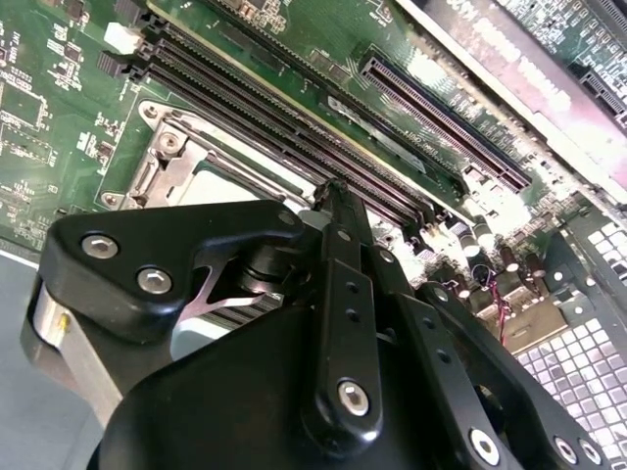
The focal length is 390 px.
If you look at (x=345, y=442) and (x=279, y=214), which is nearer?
(x=345, y=442)

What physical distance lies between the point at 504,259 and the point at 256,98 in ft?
0.490

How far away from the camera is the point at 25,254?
21.6 centimetres

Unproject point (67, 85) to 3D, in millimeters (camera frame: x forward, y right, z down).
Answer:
(155, -99, -59)

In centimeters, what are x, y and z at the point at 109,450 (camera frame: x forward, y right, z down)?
(5.2, -2.8, 3.0)

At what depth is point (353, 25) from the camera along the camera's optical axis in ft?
0.452

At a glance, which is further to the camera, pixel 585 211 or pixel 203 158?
pixel 585 211

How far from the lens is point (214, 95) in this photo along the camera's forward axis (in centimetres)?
15.5

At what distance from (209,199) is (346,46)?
89 millimetres

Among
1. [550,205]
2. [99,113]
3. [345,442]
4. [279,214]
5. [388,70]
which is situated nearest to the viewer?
[345,442]

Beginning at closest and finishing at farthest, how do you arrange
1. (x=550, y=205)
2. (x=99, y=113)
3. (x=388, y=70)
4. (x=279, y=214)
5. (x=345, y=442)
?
(x=345, y=442), (x=279, y=214), (x=388, y=70), (x=99, y=113), (x=550, y=205)

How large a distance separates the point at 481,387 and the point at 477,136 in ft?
0.332

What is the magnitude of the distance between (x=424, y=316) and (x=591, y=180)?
5.3 centimetres

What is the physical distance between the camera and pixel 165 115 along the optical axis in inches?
6.31

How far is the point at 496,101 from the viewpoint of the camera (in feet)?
0.275

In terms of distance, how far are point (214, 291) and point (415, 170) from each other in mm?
90

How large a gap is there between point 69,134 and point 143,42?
67mm

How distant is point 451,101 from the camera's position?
0.155 meters

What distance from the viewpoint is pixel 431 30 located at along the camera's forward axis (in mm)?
74

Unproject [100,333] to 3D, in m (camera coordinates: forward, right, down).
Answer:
(0.071, -0.039, 0.019)

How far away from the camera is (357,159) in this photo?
0.570ft

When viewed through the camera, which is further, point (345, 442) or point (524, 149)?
point (524, 149)

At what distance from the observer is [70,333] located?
74 millimetres
